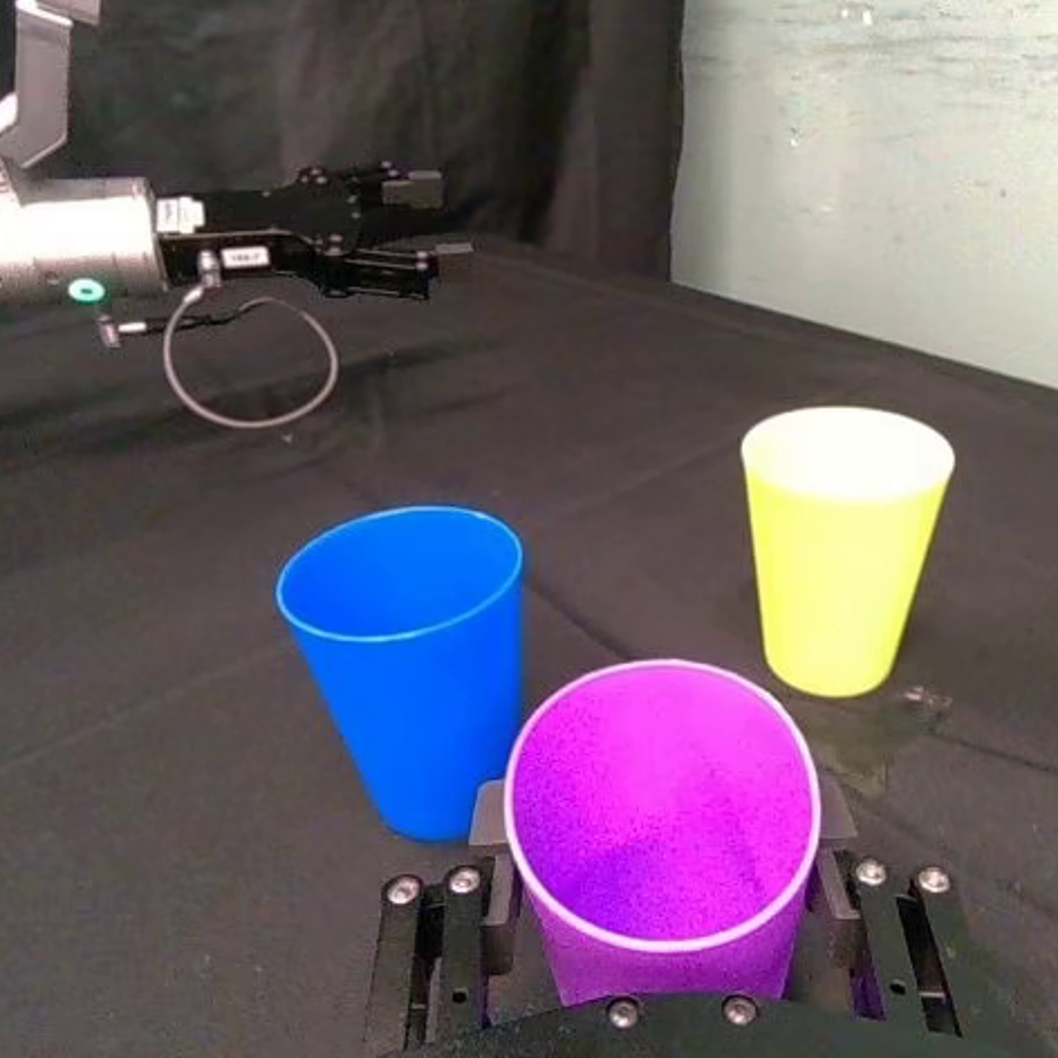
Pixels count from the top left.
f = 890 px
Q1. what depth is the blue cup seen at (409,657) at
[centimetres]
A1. Looks like 20.7 cm.

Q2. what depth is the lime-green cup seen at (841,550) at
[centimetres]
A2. Looks like 25.7 cm.

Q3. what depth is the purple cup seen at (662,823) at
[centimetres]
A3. Looks like 19.4 cm.

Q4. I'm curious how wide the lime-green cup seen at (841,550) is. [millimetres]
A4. Roughly 52 mm.

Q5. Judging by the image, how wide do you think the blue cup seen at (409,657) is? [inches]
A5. Best guess: 2.1 in.

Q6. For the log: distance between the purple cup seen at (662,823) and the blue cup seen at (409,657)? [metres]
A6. They're about 0.069 m apart.

